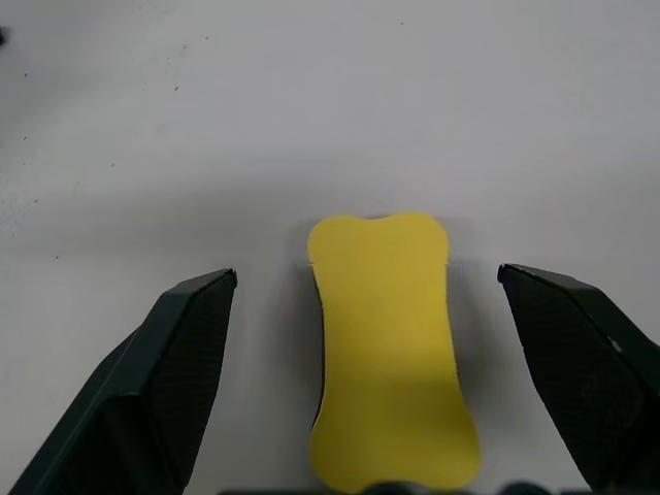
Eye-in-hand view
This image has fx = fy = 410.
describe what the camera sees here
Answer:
A yellow bone-shaped object lies on a whitish surface with a few dark specks, between two dark gripper fingers.
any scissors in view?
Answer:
No, there are no scissors in view.
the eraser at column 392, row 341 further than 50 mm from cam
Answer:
Yes.
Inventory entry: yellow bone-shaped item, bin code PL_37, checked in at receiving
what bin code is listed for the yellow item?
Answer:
Bin code PL_37
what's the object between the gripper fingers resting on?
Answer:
It's resting on a pale, whitish flat surface.
